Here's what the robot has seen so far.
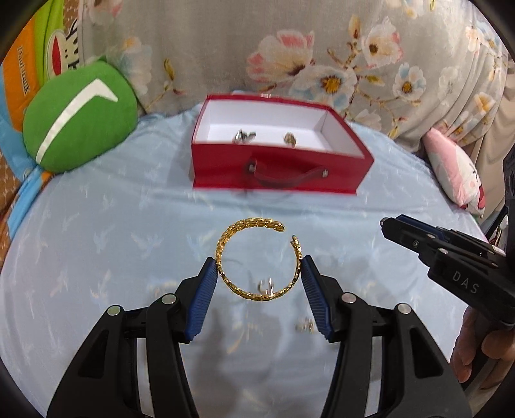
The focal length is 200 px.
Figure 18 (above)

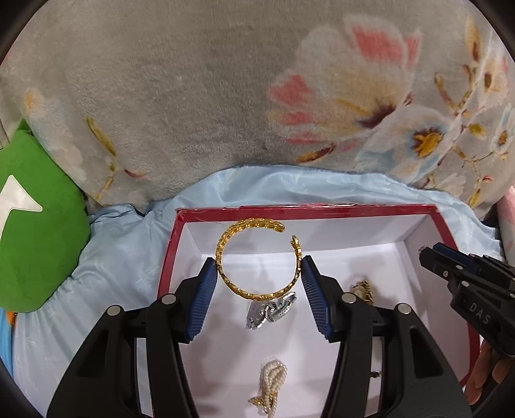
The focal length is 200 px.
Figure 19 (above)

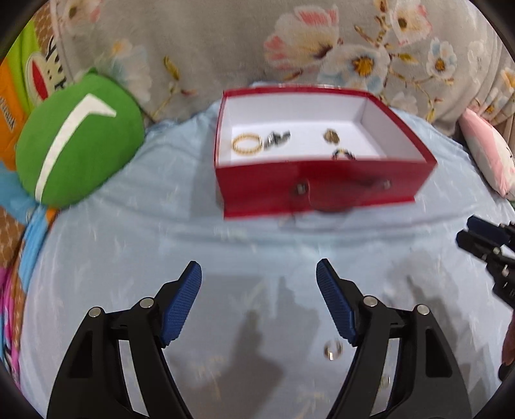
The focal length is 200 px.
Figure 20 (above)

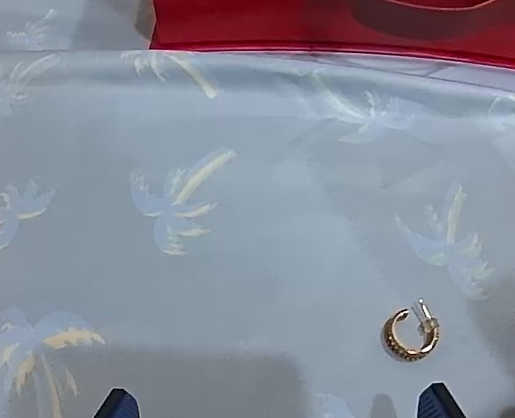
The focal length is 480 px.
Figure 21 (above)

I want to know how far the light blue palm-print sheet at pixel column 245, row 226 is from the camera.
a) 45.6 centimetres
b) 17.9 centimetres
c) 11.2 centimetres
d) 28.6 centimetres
b)

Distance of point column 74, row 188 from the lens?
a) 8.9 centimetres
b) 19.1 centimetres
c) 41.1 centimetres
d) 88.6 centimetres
b)

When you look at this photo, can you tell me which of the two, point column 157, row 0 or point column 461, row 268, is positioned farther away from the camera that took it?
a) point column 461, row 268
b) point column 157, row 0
b)

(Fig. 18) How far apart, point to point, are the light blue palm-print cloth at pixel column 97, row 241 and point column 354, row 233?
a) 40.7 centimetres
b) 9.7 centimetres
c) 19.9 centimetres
a)

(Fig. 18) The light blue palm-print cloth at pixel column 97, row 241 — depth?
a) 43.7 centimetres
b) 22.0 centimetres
b)

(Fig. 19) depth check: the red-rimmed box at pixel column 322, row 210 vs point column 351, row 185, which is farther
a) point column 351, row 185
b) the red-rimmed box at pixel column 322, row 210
a)

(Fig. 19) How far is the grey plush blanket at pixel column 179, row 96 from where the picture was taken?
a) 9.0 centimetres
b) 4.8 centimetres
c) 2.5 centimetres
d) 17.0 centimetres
d)

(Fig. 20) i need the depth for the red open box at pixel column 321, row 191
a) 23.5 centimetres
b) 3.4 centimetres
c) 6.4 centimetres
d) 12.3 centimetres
a)

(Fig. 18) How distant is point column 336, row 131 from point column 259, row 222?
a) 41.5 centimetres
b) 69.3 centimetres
a)

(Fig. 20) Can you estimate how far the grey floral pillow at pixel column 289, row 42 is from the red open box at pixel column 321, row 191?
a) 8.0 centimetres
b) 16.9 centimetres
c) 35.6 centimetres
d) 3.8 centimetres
c)

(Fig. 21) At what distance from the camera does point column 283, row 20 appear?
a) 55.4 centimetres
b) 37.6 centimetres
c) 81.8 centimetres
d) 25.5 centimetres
d)

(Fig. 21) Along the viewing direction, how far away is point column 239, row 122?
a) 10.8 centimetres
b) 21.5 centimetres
b)

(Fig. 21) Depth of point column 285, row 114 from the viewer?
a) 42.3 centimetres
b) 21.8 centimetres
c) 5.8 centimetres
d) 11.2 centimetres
b)

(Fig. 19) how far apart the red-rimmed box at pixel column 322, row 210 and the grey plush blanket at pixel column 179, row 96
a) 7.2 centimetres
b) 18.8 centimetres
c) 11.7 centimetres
b)

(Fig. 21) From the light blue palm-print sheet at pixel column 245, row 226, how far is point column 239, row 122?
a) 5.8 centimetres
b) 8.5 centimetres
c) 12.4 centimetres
a)

